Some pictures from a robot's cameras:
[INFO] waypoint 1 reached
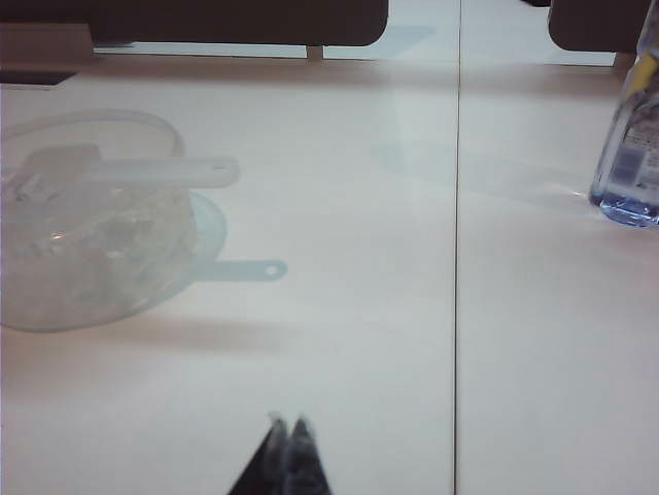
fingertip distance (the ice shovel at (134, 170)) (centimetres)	22.7
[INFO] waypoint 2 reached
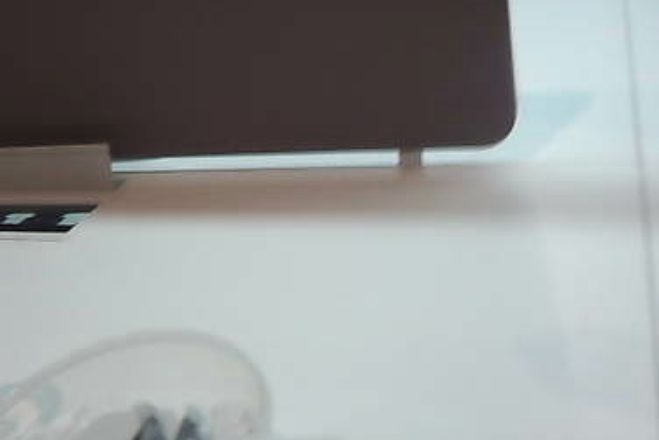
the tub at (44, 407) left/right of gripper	left
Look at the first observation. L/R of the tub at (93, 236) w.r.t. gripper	left
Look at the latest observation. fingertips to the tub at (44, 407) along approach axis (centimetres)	23.0
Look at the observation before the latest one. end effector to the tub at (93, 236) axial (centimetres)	15.6
